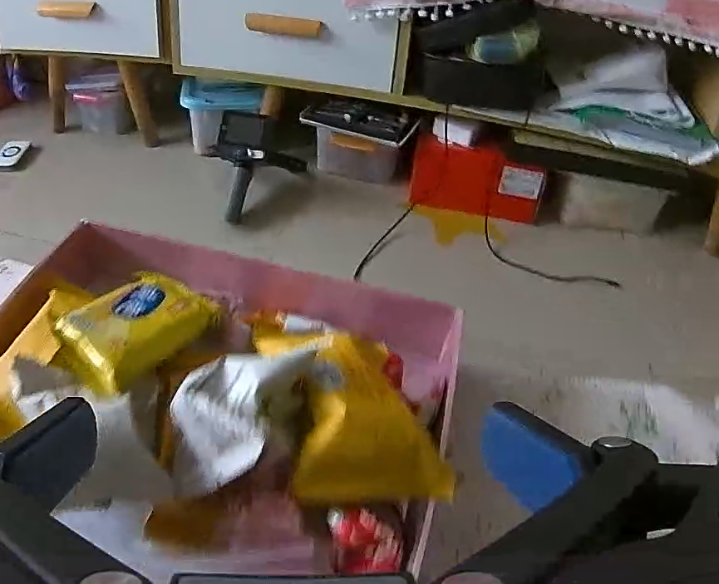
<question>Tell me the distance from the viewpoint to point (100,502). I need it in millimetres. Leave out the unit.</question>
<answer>248</answer>
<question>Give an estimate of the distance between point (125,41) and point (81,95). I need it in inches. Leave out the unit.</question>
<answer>8.1</answer>
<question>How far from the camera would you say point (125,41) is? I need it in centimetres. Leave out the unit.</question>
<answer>94.6</answer>
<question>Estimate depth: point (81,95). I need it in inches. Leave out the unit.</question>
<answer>42.7</answer>
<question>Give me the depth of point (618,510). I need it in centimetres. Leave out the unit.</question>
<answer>7.5</answer>
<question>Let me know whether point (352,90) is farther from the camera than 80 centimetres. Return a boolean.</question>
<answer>true</answer>
